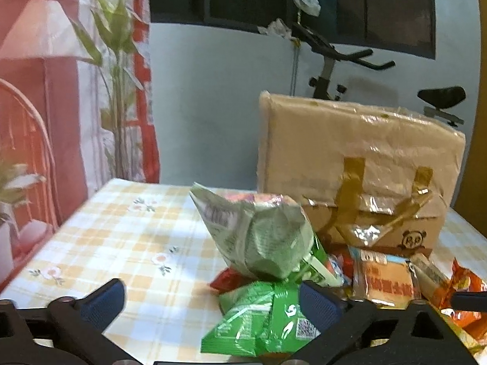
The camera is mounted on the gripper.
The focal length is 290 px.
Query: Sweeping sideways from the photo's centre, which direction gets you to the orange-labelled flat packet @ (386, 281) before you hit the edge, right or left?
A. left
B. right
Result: B.
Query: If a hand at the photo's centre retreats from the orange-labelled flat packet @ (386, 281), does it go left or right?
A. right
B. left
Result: B.
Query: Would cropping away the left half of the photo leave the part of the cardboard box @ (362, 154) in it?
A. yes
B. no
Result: A.
